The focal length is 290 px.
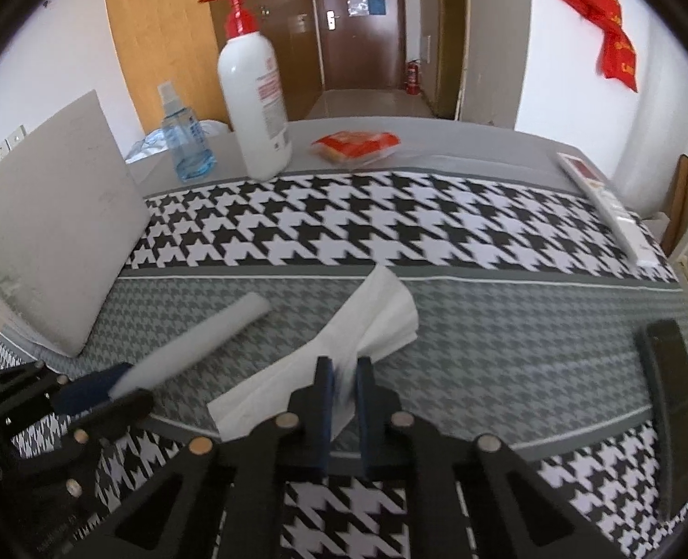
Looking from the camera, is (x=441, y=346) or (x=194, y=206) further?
(x=194, y=206)

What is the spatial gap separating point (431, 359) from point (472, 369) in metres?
0.024

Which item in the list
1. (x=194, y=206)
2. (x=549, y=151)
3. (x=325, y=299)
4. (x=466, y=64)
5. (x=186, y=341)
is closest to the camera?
(x=186, y=341)

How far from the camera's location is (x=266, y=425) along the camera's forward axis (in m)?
0.074

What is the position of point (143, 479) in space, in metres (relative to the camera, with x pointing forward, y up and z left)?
(0.099, -0.112, 0.115)

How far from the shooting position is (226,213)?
235mm

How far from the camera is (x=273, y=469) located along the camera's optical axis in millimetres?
57

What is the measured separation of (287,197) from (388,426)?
211 millimetres

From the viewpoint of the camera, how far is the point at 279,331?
0.158 meters

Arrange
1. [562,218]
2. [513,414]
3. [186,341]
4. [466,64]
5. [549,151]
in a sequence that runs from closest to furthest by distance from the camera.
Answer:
[513,414]
[186,341]
[562,218]
[549,151]
[466,64]

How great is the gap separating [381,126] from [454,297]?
26.7cm

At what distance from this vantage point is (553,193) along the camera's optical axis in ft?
0.758

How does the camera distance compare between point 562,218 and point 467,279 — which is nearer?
point 467,279

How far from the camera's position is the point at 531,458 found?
98 mm

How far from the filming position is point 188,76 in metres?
0.924

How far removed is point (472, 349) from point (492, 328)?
0.067ft

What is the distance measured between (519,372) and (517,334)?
0.024 metres

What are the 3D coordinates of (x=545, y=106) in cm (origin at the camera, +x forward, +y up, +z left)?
(80.2, 75.0, -85.0)

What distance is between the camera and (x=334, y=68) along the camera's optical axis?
2794mm

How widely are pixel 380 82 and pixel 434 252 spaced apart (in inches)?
145.31

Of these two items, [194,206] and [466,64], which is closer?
[194,206]

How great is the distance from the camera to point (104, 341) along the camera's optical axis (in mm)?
159

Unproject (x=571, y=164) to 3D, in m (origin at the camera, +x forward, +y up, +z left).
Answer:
(0.247, 0.148, -0.283)
